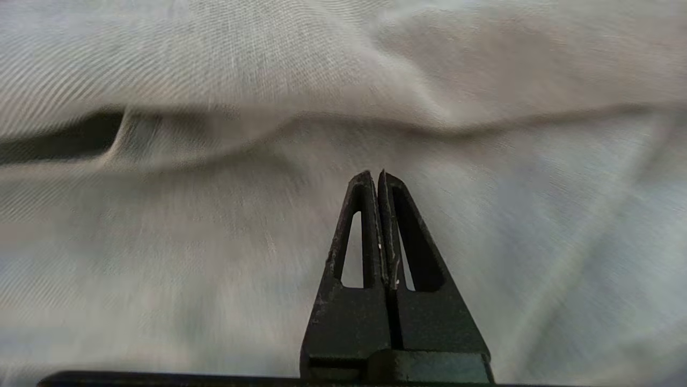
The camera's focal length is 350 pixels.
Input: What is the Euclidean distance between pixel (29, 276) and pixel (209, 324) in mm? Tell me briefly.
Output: ~73 mm
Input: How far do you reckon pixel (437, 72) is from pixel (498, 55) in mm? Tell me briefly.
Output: Roughly 28 mm.
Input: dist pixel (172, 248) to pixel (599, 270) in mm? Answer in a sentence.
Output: They're about 189 mm apart.
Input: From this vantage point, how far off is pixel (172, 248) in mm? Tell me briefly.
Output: 149 mm from the camera.
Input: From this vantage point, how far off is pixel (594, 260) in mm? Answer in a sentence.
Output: The depth is 151 mm.
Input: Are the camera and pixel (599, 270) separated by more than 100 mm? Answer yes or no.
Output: Yes
